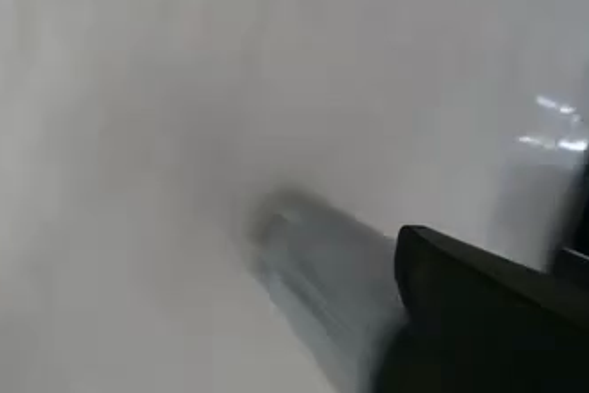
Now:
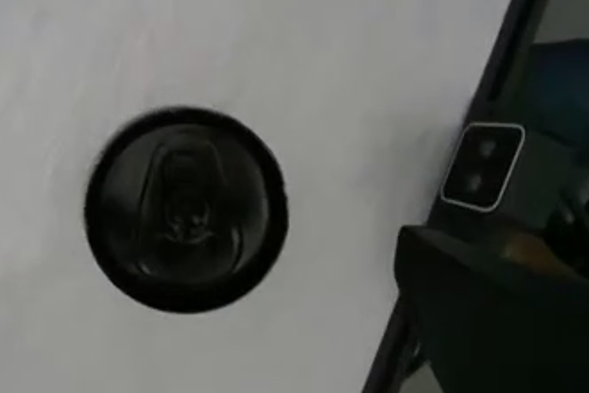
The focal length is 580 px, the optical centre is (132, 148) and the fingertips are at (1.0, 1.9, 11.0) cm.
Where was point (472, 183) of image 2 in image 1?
out of view
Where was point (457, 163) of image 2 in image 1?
[586, 217]
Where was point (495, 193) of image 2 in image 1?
out of view
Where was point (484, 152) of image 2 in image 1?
out of view
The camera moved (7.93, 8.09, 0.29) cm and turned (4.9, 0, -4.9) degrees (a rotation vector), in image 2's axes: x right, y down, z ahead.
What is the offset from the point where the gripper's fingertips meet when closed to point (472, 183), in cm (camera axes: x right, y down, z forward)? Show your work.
In image 1: out of view, so can't triangulate
Depth by eye ≈ 27.9 cm
Right of the camera = (x - centre x) × depth / focal length = (472 - 132) × 27.9 / 580 = 16.4 cm
Down from the camera = (y - centre y) × depth / focal length = (183 - 148) × 27.9 / 580 = 1.7 cm
From the fingertips = (right, down, depth) - fingertips = (16.4, 1.7, 27.9) - (1.0, 1.9, 11.0) = (15.4, -0.2, 16.9) cm
Between the fingers? no
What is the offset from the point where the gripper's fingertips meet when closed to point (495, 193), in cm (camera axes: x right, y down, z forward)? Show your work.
In image 1: out of view, so can't triangulate
Depth by eye ≈ 26.4 cm
Right of the camera ≈ 16.7 cm
Down from the camera ≈ 2.1 cm
From the fingertips = (right, down, depth) - fingertips = (16.7, 2.1, 26.4) - (1.0, 1.9, 11.0) = (15.7, 0.2, 15.4) cm
Between the fingers? no
